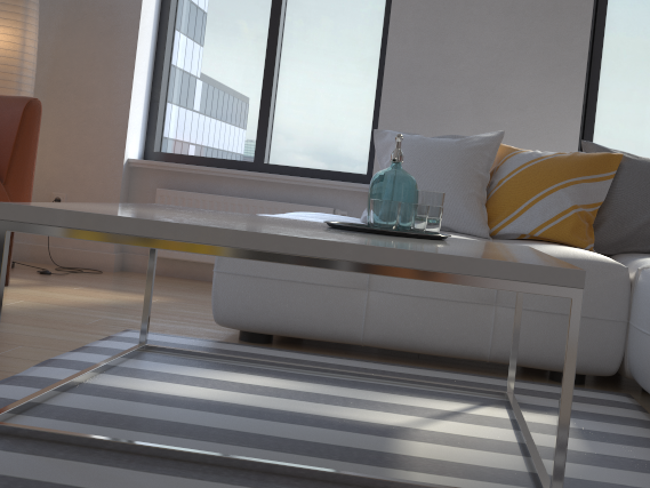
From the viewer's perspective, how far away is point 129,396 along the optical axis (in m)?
2.37

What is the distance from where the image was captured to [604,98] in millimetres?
5450

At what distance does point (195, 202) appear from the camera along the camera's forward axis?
5.28 meters

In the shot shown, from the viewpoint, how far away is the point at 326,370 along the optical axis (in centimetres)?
294

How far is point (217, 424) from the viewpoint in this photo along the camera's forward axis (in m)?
2.20

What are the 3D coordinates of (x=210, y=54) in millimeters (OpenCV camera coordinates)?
(-647, -1073, 5672)

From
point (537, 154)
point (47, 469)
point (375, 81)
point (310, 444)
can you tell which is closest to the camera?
point (47, 469)

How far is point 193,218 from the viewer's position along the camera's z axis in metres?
2.14

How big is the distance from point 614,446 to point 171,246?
1207 mm

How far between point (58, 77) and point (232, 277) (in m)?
2.44

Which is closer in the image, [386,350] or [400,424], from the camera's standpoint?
[400,424]

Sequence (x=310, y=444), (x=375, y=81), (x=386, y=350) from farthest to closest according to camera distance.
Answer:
1. (x=375, y=81)
2. (x=386, y=350)
3. (x=310, y=444)

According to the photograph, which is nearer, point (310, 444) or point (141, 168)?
point (310, 444)

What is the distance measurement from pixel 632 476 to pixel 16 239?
3945 millimetres

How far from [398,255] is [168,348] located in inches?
52.1

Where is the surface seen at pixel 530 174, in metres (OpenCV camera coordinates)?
(0.79, -0.27, 3.90)

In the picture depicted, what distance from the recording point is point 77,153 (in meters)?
5.29

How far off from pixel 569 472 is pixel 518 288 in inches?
20.8

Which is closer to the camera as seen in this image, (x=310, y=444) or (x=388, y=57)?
(x=310, y=444)

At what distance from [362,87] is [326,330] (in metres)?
2.53

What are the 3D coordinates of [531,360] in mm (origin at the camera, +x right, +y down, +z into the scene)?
(661, 371, 3278)

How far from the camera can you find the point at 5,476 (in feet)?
5.51

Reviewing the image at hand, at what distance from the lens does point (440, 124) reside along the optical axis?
200 inches
